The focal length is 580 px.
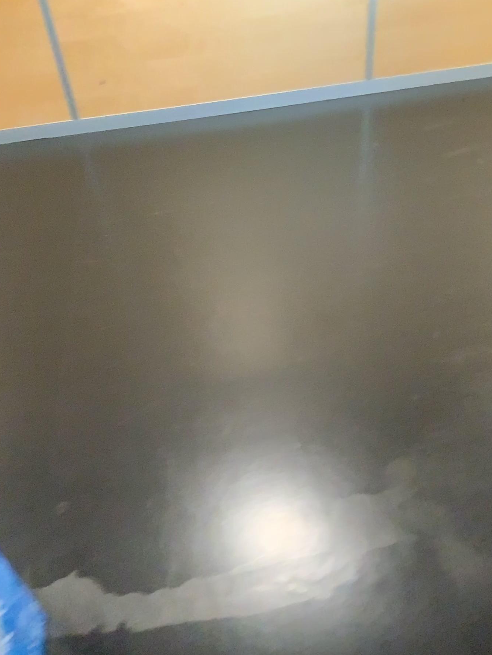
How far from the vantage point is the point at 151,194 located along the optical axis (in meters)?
2.66

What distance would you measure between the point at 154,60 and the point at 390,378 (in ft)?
7.26

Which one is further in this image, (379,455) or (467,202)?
(467,202)

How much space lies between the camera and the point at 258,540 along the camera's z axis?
1.40 meters

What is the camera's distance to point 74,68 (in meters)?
2.99

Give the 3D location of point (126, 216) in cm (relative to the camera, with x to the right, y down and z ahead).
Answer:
(-52, -48, 253)

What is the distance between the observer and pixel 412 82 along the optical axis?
10.7 feet

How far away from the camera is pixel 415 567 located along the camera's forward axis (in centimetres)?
132

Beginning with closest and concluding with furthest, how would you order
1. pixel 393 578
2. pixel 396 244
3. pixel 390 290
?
pixel 393 578
pixel 390 290
pixel 396 244

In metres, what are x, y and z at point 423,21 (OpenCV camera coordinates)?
(0.96, -1.65, 3.10)

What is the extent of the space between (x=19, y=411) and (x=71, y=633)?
70cm

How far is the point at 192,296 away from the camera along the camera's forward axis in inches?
82.3

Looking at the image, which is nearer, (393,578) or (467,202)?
(393,578)

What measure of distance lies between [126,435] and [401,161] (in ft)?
6.06

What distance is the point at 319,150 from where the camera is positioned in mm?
2859

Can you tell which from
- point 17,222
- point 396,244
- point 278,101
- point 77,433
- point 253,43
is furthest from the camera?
point 278,101

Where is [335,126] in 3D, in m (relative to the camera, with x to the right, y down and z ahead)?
(0.48, -1.07, 3.07)

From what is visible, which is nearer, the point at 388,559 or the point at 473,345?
the point at 388,559

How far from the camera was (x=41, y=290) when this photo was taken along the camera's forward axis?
7.17ft

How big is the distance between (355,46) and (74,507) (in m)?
2.76

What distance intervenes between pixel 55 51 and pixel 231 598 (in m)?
2.73

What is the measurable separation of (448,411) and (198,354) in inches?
30.4

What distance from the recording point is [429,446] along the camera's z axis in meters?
1.55
